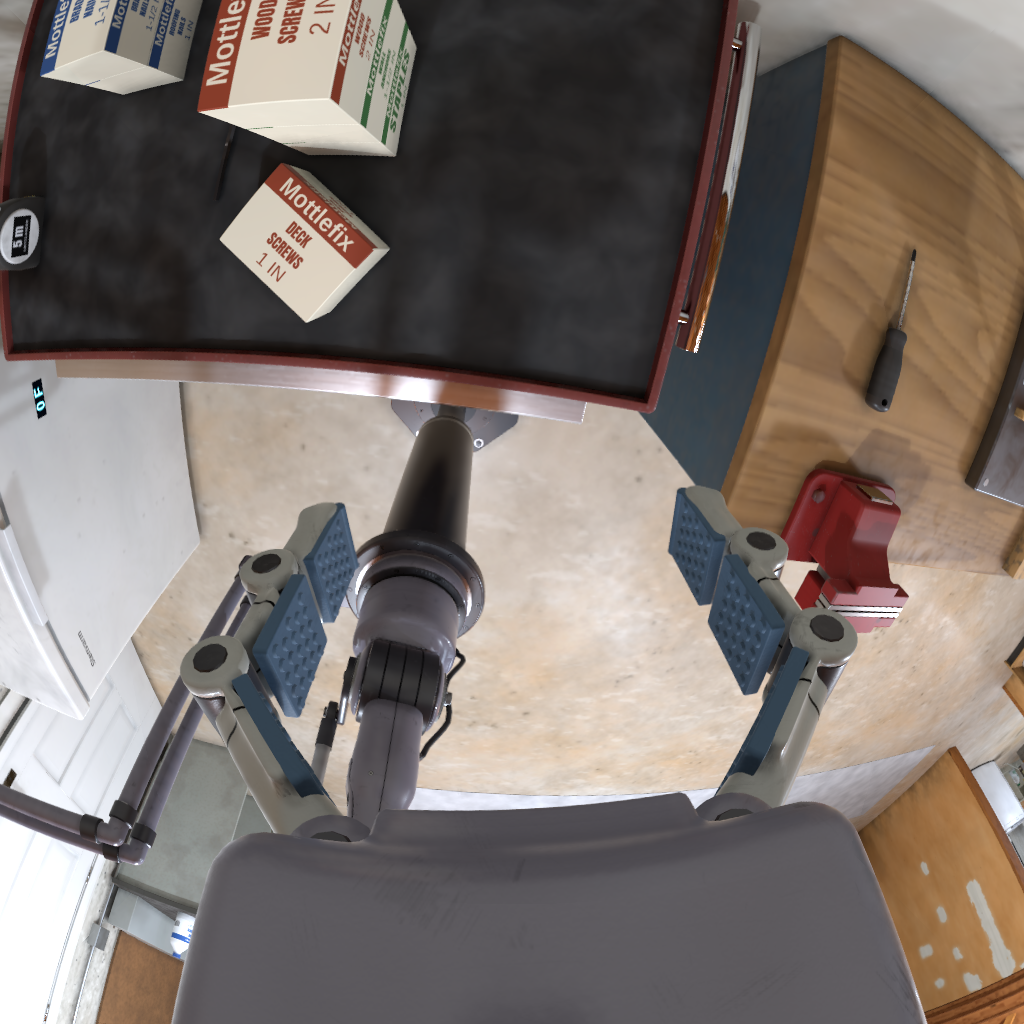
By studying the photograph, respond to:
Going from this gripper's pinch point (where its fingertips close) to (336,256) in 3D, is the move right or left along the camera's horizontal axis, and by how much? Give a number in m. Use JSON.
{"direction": "left", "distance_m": 0.116}

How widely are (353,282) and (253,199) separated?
100 mm

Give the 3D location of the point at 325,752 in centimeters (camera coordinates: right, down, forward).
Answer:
(-17.7, 22.8, 41.4)

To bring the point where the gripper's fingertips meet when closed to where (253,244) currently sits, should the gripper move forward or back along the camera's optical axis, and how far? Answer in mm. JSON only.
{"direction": "forward", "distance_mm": 136}

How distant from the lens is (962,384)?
471 mm

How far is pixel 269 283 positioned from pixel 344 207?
0.264ft

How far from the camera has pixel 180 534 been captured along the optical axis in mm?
1379

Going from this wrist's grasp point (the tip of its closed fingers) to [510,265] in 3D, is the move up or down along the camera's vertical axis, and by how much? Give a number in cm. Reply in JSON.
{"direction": "up", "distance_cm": 19.3}

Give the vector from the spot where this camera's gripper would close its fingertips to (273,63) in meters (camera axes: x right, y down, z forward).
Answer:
(-0.107, -0.208, 0.001)

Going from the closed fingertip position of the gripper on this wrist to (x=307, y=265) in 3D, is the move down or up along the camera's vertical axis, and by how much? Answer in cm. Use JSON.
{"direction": "up", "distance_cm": 17.2}

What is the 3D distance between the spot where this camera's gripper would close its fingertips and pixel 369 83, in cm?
25.7

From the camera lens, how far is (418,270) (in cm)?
34.4

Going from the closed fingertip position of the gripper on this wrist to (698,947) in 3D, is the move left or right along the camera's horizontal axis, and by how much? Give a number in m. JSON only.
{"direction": "right", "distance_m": 0.017}

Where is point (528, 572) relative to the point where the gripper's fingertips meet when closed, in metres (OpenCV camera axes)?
(0.056, 0.198, 1.546)

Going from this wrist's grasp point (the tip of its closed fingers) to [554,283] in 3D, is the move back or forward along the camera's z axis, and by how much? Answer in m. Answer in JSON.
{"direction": "forward", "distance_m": 0.214}

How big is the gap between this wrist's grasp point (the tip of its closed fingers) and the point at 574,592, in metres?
1.64

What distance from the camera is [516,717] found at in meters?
2.10

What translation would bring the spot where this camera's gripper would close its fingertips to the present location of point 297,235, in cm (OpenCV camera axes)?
(-14.3, -19.1, 13.7)

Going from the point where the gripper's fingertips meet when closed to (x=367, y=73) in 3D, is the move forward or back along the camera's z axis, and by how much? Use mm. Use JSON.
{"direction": "forward", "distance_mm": 45}

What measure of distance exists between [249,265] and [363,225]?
0.09 metres
